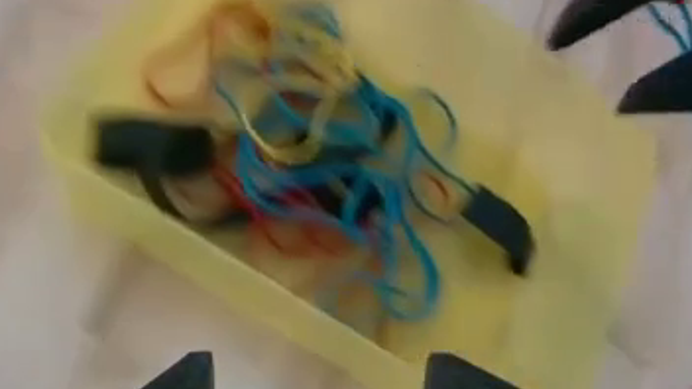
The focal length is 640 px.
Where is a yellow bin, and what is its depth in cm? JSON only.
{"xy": [549, 148], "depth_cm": 38.8}
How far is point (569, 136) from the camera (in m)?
0.37
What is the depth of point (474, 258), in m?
0.35
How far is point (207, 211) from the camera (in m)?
0.31
